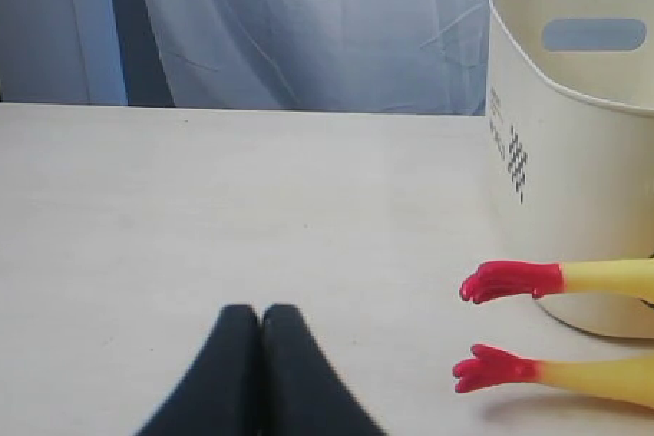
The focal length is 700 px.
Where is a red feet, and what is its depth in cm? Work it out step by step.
Position in the image: (494, 366)
Edges: (453, 371), (528, 358)
Size in pixels = √((528 - 453)² + (371 - 358)²) = 76 px
Physical size ≈ 3.8 cm
Depth = focal length · physical size / size in pixels = 700 · 3.8 / 76 = 35.0 cm
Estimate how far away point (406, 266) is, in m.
0.467
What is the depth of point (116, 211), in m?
0.543
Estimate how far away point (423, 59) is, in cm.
81.6
